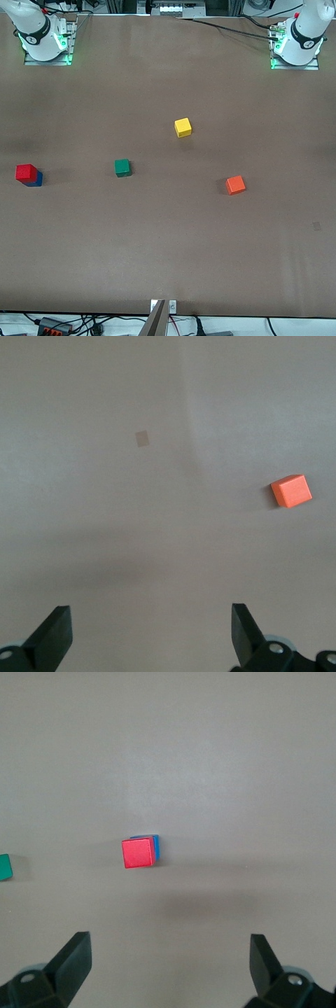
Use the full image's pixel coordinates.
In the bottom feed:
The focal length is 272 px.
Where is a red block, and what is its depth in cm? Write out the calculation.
Pixel: (138, 852)
Edge pixels: (137, 837), (140, 867)
Apparent size = √((140 − 137)² + (867 − 837)²) = 30 px
True size ≈ 5.1 cm
Distance = focal length × true size ÷ apparent size = 272 × 5.1 ÷ 30 = 46.2 cm
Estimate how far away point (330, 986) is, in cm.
59.5
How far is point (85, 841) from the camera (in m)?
0.567
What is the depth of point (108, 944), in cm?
58.8
